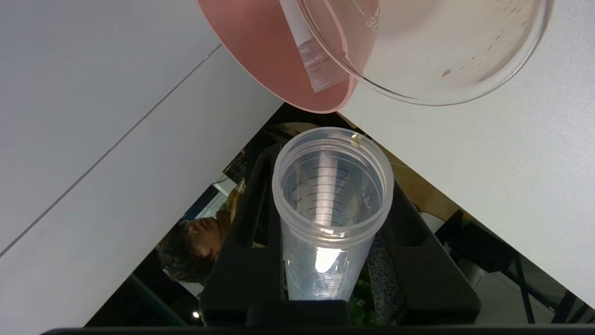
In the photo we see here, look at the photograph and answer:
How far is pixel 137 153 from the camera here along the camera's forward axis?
1.346 feet

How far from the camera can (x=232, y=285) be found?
69mm

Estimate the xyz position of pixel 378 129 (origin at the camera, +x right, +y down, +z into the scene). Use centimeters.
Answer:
(10.3, -4.4, 36.8)

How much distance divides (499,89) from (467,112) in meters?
0.039

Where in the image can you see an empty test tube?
(331, 205)

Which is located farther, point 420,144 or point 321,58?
point 420,144

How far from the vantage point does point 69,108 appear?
0.282 m

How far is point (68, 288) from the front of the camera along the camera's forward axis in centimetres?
48.5

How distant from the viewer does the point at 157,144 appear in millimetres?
438

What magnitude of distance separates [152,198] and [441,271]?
53.6 cm

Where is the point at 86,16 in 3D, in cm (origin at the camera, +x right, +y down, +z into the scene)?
(-16.8, -12.0, 23.9)

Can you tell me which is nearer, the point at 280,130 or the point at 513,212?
the point at 513,212

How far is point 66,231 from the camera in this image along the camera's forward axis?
38.9 centimetres

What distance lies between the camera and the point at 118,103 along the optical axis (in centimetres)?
32.9

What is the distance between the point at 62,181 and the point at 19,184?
0.043 metres

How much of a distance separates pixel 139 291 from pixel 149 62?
11.679ft

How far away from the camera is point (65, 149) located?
30.7 centimetres

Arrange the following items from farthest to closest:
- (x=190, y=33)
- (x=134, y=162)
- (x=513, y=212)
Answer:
1. (x=134, y=162)
2. (x=190, y=33)
3. (x=513, y=212)
